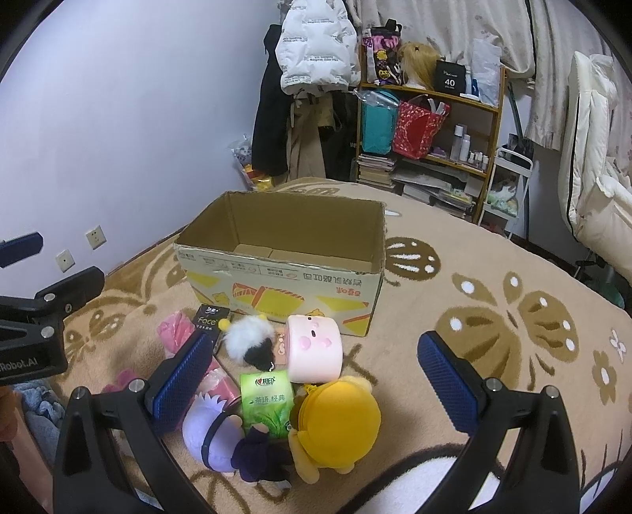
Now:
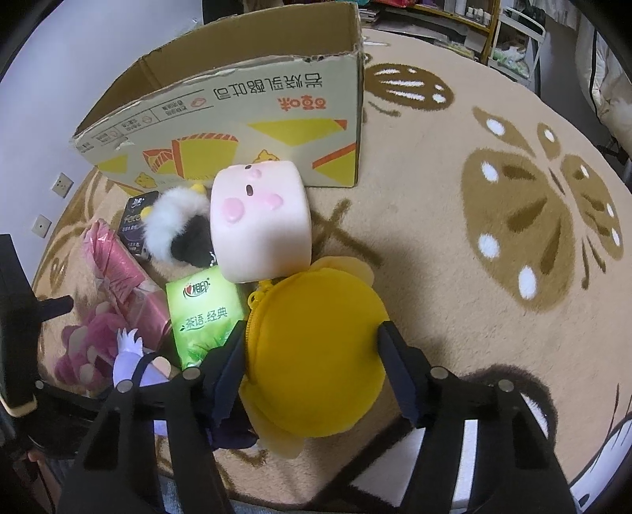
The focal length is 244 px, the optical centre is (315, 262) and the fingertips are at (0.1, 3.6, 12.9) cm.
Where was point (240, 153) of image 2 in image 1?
[302, 306]
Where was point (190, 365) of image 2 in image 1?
[254, 424]
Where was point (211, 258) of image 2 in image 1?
[271, 365]
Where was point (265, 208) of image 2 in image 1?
[322, 345]
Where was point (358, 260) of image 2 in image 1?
[364, 380]
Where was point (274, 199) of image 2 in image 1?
[327, 341]
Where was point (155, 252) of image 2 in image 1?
[232, 352]
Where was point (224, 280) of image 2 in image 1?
[286, 380]
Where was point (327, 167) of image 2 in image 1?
[351, 324]
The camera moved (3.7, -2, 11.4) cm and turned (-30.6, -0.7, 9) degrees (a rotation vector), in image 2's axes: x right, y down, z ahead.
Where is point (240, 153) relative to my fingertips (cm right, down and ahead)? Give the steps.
Same point in image 1: (302, 306)
Lens distortion: too large to triangulate
Depth by eye: about 14.9 cm
Right of the camera: about -5.1 cm
Down from the camera: about -7.4 cm
Offset = (right, down, depth) - fingertips = (-5.1, -7.4, 14.9) - (0.1, 3.6, 12.9) = (-5.2, -11.0, 2.0) cm
Would closing now pinch that exact spot? no
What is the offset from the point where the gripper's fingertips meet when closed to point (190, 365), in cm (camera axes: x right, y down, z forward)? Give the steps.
Same point in image 1: (254, 424)
Lens distortion: too large to triangulate
Depth by eye: about 12.4 cm
Right of the camera: about -7.5 cm
Down from the camera: about 6.2 cm
Offset = (right, down, depth) - fingertips = (-7.5, 6.2, 12.4) - (0.1, 3.6, 12.9) = (-7.6, 2.6, -0.5) cm
Would closing now pinch that exact spot? no
